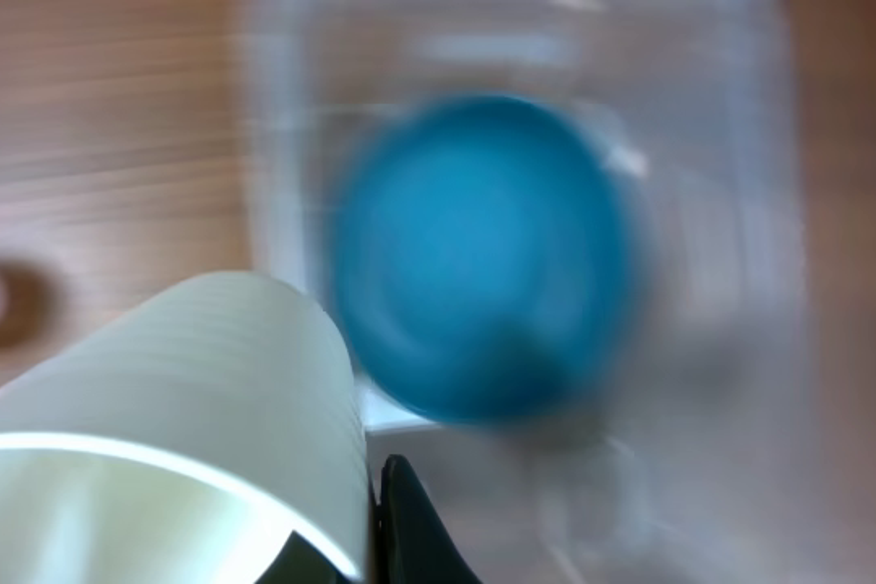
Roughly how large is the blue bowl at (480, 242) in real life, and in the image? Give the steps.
Real size ≈ 22.8 cm
Opposite edges: (481, 94), (481, 422)
Size in pixels = 422 - 94 = 328 px
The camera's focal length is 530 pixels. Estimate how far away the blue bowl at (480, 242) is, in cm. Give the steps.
Distance = focal length · real size / size in pixels = 530 · 22.8 / 328 = 36.8 cm
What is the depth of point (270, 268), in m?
0.383
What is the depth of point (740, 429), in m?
0.414
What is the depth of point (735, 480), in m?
0.412
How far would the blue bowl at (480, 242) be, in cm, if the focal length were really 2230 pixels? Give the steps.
Distance = focal length · real size / size in pixels = 2230 · 22.8 / 328 = 155.0 cm
